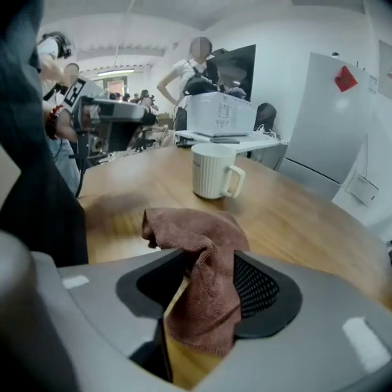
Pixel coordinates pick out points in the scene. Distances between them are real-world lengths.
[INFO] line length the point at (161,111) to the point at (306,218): 151 inches.
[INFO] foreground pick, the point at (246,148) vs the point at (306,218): The point at (306,218).
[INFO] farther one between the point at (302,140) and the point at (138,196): The point at (302,140).
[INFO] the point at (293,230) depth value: 7 inches.
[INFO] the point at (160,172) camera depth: 13 inches.
